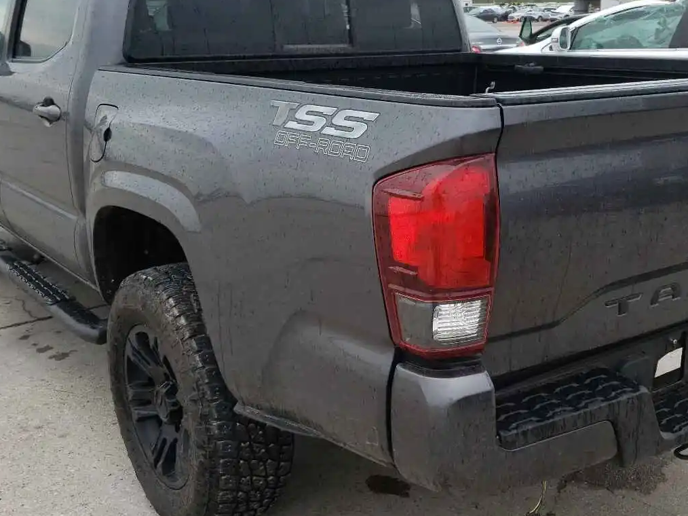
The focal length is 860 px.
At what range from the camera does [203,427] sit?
2.47m

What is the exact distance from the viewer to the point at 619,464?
2.04 meters

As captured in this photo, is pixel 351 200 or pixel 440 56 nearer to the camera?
pixel 351 200

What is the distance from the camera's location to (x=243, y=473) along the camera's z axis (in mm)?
2524

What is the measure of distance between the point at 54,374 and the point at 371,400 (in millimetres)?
2597

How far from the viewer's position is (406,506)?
2930mm

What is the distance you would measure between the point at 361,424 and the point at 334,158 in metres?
0.61

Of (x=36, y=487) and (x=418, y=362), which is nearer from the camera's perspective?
(x=418, y=362)

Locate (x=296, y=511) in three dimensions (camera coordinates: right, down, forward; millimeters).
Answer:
(-157, 858, 2914)

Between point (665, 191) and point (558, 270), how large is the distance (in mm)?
362

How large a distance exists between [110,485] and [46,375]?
1.12 meters

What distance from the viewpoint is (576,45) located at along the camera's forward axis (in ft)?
23.2

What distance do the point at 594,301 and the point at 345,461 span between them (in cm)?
150

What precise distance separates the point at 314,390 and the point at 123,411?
1193mm

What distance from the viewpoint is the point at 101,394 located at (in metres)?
3.86

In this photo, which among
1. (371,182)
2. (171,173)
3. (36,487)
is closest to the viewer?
(371,182)

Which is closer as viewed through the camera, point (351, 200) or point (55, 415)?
point (351, 200)

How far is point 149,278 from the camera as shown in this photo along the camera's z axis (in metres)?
2.70

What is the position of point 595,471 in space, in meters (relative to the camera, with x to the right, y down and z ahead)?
(0.92, 0.78, 3.06)

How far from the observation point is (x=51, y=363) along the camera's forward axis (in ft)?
13.8

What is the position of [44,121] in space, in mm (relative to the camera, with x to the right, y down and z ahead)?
(-1144, -524, 3369)

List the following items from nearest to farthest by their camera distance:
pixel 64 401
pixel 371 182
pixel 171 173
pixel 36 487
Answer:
pixel 371 182 < pixel 171 173 < pixel 36 487 < pixel 64 401

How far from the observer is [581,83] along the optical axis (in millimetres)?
3497
